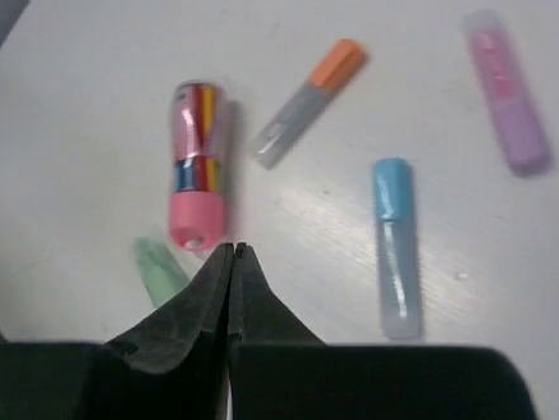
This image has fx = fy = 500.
Question: What's the depth to pixel column 150, row 201, in m? No need to be exact.
Answer: 0.44 meters

Question: How far away does pixel column 426, row 164 sit from the point where this was shot, in m? No need to be exact.
Answer: 0.34 meters

Question: What's the depth to pixel column 521, row 39, in m? No need to be exact.
Answer: 0.34 meters

Question: pixel column 463, row 263 or pixel column 255, row 68 nearer to camera
Answer: pixel column 463, row 263

Question: Note to self: check how much farther pixel column 493, row 67 is from the camera than pixel column 202, row 333. Report lengths in m. No need to be exact.
Answer: 0.25 meters

